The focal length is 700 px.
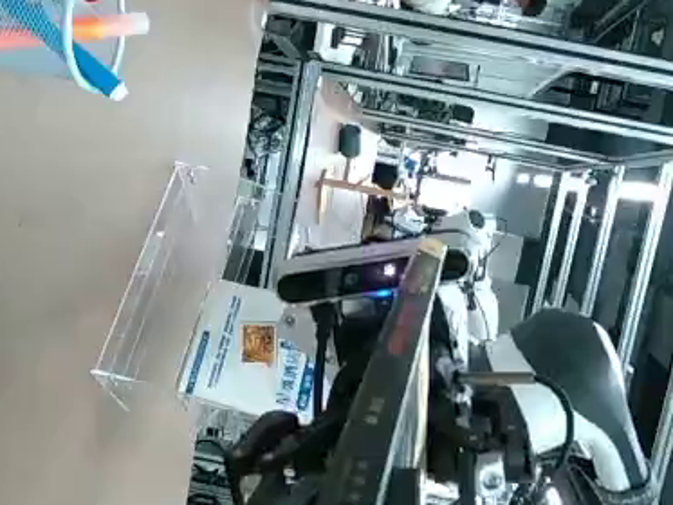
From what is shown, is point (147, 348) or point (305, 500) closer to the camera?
point (305, 500)

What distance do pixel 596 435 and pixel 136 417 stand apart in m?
0.694

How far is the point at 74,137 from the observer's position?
2.357ft

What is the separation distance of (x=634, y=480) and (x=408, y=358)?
1.560 ft

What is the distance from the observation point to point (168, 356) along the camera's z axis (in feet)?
3.702

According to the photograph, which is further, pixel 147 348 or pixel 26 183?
pixel 147 348

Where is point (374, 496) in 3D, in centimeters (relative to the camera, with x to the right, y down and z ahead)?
(0.7, 4.5, 12.7)

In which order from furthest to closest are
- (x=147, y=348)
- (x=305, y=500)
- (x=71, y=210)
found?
(x=147, y=348) > (x=71, y=210) > (x=305, y=500)

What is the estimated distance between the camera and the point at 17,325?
674mm

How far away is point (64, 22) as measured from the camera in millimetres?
475

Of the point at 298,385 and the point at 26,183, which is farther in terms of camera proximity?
the point at 298,385

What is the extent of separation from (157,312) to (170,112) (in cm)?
29.1

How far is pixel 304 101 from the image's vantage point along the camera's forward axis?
196.0 cm

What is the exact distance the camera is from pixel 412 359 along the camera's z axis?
0.178 metres

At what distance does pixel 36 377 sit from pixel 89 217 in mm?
176

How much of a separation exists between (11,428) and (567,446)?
0.521 meters

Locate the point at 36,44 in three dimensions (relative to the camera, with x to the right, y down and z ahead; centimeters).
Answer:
(-20.6, -14.4, 50.7)

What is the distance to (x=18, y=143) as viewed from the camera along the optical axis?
0.623 metres

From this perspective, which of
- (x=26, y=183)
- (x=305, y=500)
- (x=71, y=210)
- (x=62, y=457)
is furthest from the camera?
(x=62, y=457)

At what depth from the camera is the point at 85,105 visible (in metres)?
0.727

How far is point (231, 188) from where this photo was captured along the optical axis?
1.320m

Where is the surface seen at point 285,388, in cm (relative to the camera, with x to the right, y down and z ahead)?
(-6.5, 18.2, 93.2)

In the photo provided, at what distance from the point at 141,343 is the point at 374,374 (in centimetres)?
88.1
